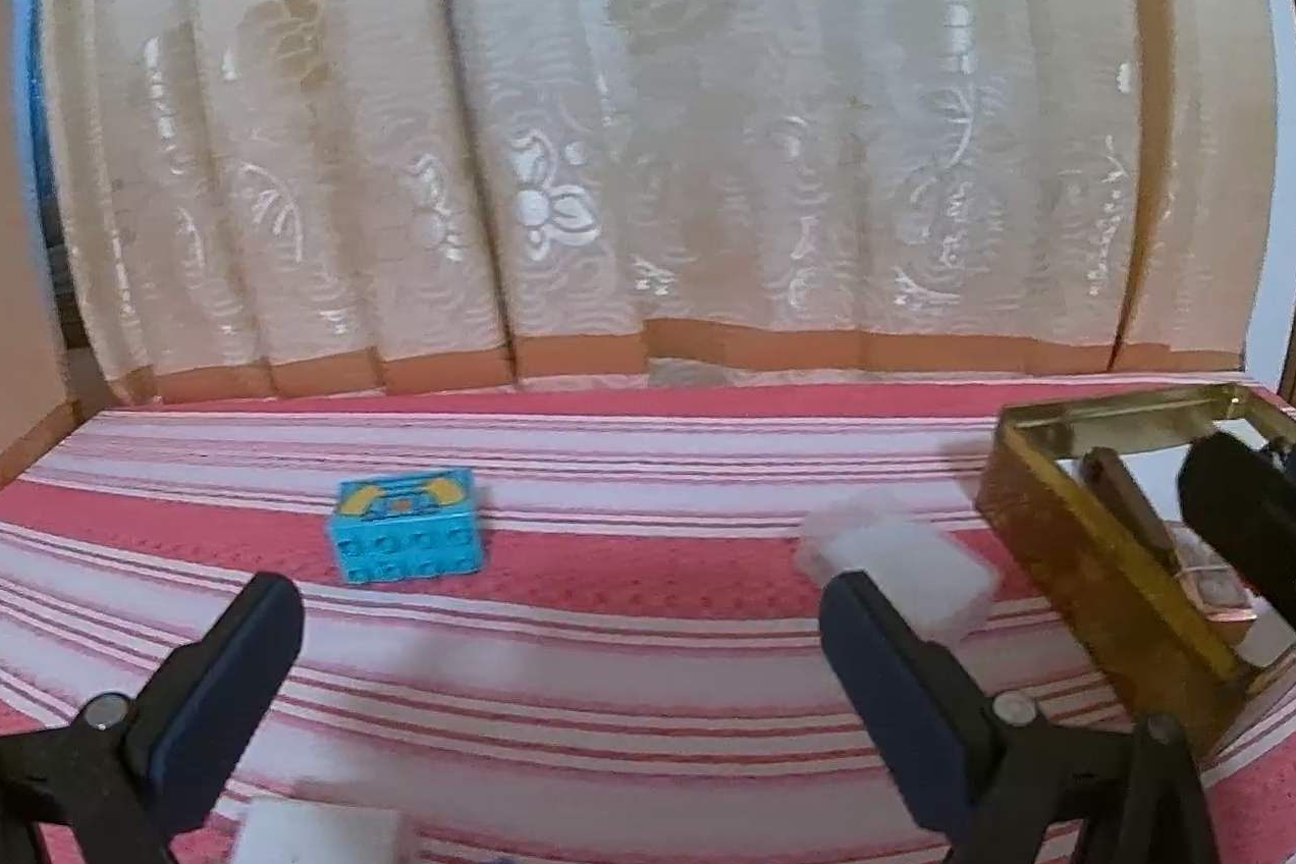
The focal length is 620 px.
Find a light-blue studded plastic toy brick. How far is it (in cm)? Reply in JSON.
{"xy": [392, 528], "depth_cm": 25.0}
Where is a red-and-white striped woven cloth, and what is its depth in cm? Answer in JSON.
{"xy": [625, 711], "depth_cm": 19.1}
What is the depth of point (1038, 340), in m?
0.393
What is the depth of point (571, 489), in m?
0.320
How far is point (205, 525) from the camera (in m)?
0.302
